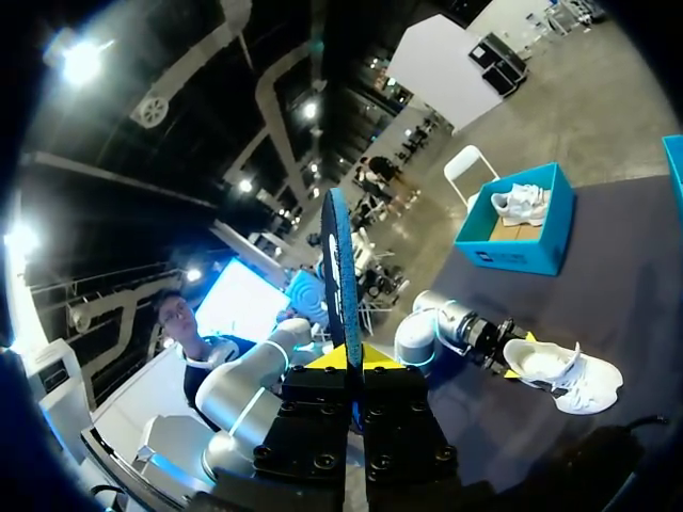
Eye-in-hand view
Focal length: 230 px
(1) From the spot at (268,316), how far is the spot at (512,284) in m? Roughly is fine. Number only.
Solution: 1.8
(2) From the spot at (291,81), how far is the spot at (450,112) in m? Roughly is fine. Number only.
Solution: 4.3
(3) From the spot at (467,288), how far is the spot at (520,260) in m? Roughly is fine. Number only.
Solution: 0.3
